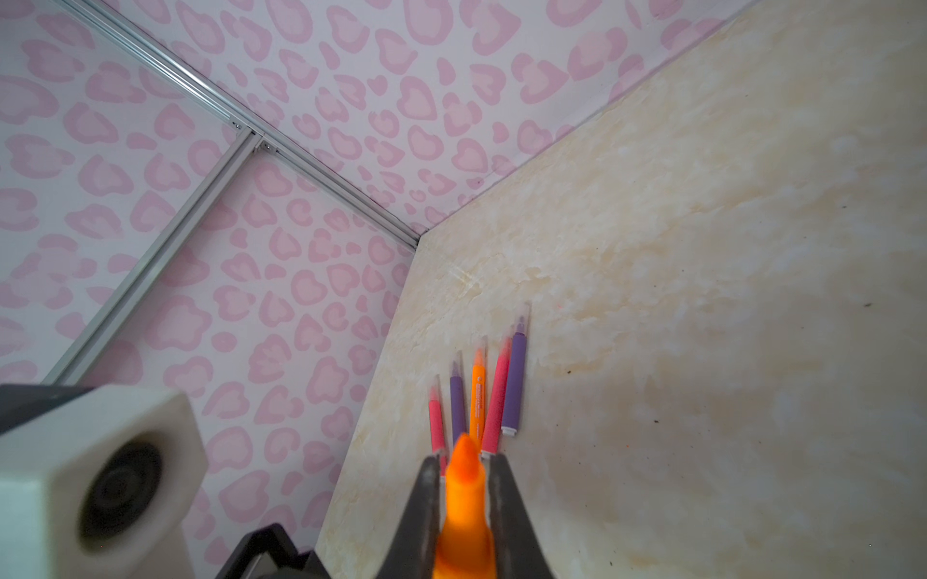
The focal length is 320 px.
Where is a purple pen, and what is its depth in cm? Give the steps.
Pixel: (519, 338)
Edges: (509, 436), (523, 304)
Size in the image = √((523 − 509)² + (436 − 304)²) = 133 px
Physical size ≈ 14.2 cm
Distance = focal length × physical size ÷ size in the image = 320 × 14.2 ÷ 133 = 34.2 cm
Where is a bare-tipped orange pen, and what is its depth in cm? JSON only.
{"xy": [465, 553], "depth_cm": 7.4}
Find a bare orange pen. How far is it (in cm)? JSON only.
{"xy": [478, 392], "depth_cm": 37.0}
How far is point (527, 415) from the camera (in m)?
0.318
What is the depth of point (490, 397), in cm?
36.7
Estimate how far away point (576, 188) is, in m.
0.419
